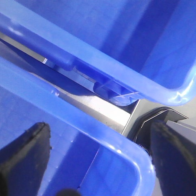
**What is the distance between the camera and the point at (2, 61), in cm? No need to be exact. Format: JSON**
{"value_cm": 19}

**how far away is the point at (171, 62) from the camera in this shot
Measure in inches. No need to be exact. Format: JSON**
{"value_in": 10}

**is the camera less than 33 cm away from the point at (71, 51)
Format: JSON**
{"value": true}

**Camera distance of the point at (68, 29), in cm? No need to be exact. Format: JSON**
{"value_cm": 37}

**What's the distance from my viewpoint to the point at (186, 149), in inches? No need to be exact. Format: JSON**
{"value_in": 3}

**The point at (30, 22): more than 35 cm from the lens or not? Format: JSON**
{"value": false}

